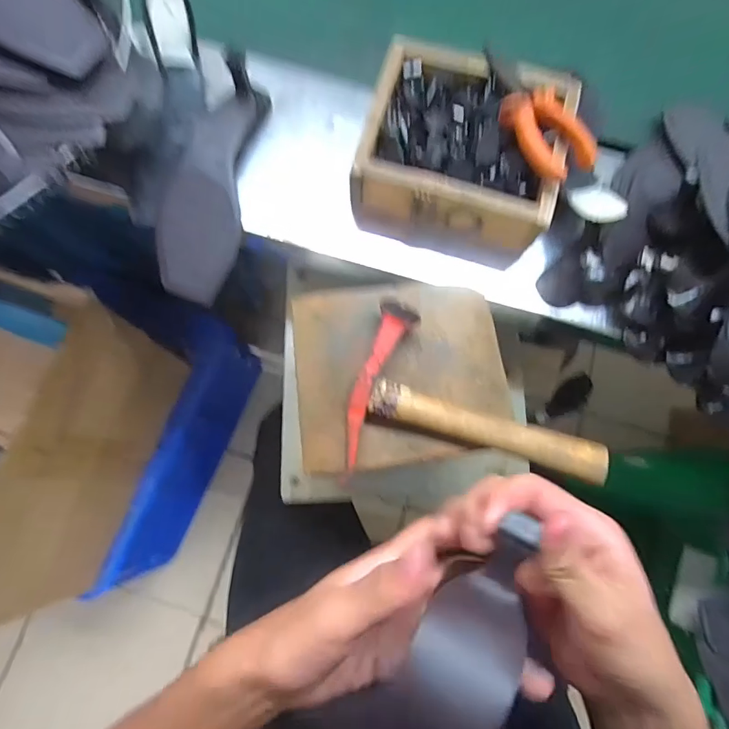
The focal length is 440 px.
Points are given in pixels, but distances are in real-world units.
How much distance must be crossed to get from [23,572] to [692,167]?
36.13 inches

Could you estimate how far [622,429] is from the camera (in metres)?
1.279

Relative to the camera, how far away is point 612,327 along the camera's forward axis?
16.63 inches

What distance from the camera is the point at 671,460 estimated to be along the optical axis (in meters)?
0.796

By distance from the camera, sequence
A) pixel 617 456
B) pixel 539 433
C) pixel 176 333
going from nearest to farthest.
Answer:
pixel 539 433, pixel 617 456, pixel 176 333

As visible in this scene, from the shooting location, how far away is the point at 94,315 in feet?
1.933

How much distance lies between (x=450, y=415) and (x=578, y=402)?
3.155ft

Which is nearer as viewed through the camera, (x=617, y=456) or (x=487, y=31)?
(x=617, y=456)

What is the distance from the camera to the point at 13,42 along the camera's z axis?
0.347m

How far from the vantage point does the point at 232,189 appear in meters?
0.435

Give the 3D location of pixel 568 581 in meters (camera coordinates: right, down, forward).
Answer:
(0.096, 0.102, 0.206)

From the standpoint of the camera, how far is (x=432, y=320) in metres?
0.382

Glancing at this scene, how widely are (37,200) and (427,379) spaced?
14.16 inches

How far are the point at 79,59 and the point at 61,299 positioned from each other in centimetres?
32.2

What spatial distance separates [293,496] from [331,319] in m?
0.227

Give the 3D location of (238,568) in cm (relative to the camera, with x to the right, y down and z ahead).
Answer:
(-16.3, 26.5, 57.0)

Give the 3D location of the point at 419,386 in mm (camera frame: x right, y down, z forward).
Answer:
(46, 18, 368)

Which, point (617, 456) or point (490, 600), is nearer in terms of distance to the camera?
point (490, 600)

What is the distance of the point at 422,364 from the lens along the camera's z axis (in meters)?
0.372

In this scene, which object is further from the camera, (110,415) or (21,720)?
(21,720)

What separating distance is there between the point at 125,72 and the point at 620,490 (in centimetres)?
104.1

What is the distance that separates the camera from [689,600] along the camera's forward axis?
1.891 feet

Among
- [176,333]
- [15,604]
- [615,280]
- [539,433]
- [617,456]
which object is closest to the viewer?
[539,433]
